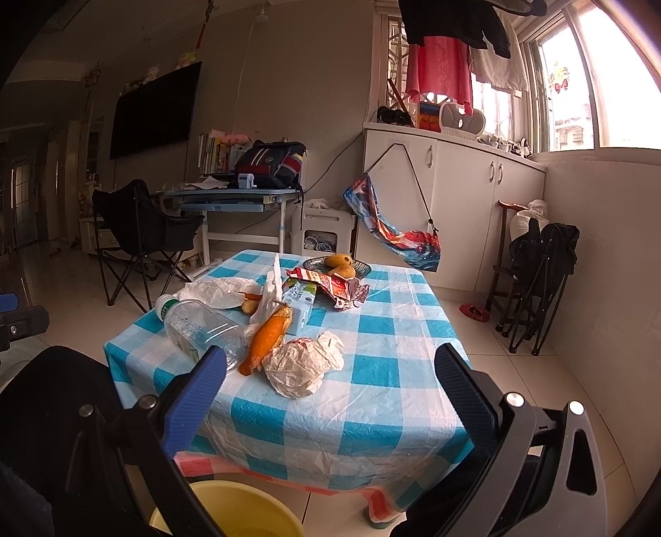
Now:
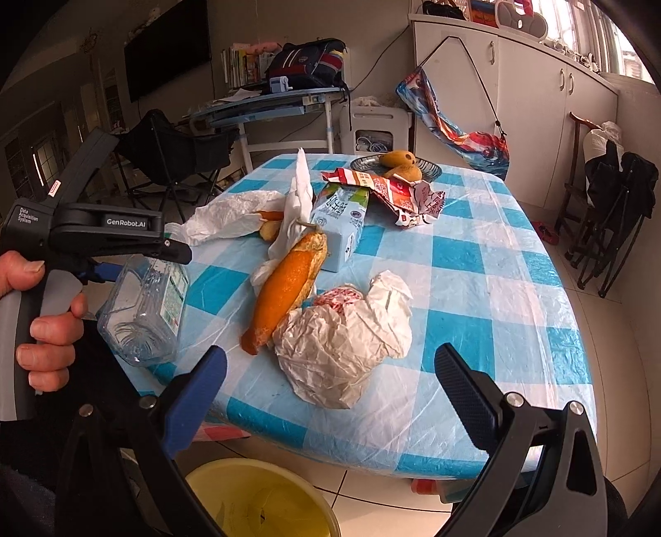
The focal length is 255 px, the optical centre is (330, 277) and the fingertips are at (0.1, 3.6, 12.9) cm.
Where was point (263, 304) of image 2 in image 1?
[256, 343]
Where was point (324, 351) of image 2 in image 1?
[296, 364]
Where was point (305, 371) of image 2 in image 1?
[285, 377]
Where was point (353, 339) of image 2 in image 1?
[312, 357]
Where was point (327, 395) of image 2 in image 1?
[298, 390]
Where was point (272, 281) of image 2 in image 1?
[261, 331]
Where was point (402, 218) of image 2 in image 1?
[339, 303]
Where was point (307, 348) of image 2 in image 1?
[287, 363]
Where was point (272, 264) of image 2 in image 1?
[256, 325]
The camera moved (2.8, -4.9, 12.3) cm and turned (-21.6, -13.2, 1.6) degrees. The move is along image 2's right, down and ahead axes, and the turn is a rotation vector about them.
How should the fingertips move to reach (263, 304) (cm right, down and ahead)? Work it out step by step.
Match in image 1: (256, 343)
Lens distortion: too large to triangulate
Depth ~ 16.4 cm
Right of the camera ~ -4.5 cm
Down from the camera ~ 1.8 cm
From the fingertips = (right, down, depth) - fingertips = (-4.5, 1.8, 16.4) - (0.1, 3.6, 12.9) = (-4.6, -1.8, 3.5) cm
Between the fingers? no
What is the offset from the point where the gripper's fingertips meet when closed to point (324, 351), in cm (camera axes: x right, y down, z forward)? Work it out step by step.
Match in image 1: (296, 364)
Lens distortion: small
With the camera's turn undone = (296, 364) rotated by (21.6, 13.2, -1.6) degrees = (357, 264)
Shift in y = 264 - 351 = -87 px
Pixels from centre = 264 - 277 = -13 px
Depth = (focal length * move down - pixels from centre * move ahead) / shift = (255 * (-4.9) - (-13) * 12.3) / (-87) = (-1249.5 - (-159.9)) / (-87) = -1089.6 / (-87) = 12.5 cm
Right of the camera ~ -0.3 cm
Down from the camera ~ 3.8 cm
From the fingertips = (right, down, depth) - fingertips = (-0.3, 3.8, 12.5) - (0.1, 3.6, 12.9) = (-0.4, 0.2, -0.4) cm
Between the fingers? yes
